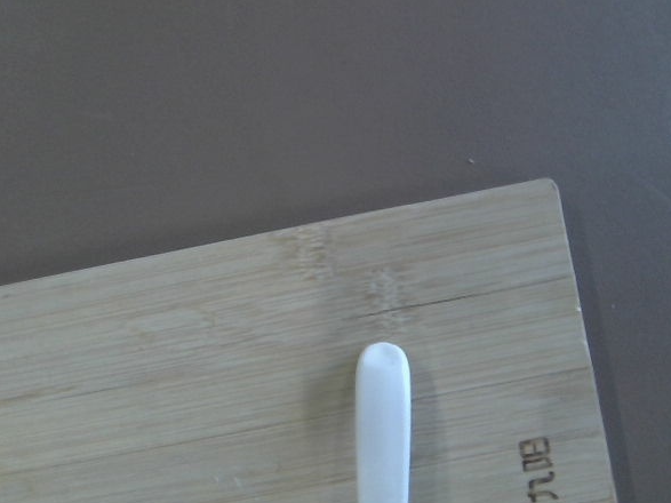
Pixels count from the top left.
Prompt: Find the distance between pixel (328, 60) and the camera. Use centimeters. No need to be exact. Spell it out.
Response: nineteen centimetres

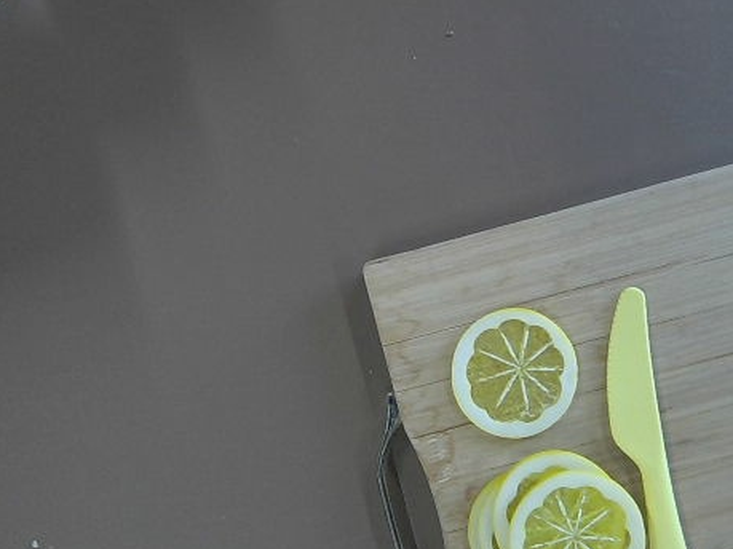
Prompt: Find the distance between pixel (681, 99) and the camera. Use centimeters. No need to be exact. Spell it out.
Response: thirty-six centimetres

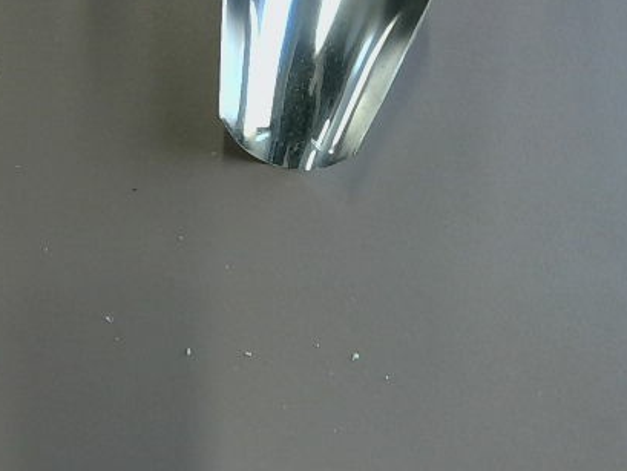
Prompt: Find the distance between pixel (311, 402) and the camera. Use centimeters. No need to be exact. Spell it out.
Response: thirty-five centimetres

